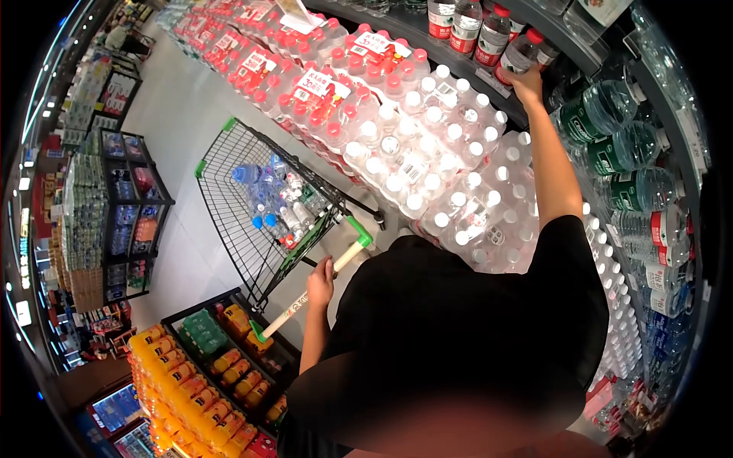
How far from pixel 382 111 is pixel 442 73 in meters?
0.187

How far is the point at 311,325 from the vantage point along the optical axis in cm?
52.8

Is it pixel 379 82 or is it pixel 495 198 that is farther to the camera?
pixel 379 82

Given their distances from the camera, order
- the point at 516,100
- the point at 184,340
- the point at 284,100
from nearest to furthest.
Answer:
the point at 516,100 < the point at 284,100 < the point at 184,340

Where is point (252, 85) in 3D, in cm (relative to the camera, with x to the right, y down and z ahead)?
(-31.1, -41.2, 54.6)

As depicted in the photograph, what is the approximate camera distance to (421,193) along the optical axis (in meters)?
0.474

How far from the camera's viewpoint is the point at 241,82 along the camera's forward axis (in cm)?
55.8

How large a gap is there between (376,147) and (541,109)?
0.399m

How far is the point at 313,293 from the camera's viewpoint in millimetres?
575

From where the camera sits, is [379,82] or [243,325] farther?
[243,325]

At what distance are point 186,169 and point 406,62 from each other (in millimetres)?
2339

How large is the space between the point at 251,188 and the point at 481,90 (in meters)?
1.071

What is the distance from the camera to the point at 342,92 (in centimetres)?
50.5

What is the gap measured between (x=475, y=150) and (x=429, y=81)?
0.648 ft

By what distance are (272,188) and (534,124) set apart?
1063mm

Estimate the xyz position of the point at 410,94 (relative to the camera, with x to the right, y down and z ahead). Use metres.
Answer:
(0.119, -0.300, 0.464)

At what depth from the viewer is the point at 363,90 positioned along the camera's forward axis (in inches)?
19.81

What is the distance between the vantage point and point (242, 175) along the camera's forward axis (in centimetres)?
99.0

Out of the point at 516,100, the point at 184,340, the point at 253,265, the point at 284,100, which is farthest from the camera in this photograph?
the point at 184,340

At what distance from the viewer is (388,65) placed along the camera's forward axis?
0.477 metres

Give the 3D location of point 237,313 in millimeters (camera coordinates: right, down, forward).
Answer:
(-949, 688, 1567)

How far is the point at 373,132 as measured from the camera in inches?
19.98

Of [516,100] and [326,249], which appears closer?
[516,100]
